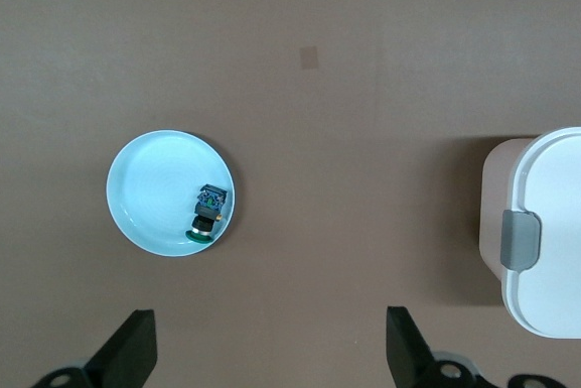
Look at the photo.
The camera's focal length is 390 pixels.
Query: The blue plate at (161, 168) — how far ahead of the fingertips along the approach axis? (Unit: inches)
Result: The blue plate at (161, 168): 15.9 in.
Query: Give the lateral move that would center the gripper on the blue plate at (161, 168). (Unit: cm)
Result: 18.9 cm to the left.
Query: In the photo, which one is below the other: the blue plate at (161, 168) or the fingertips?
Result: The fingertips appear below the blue plate at (161, 168) in the photo.
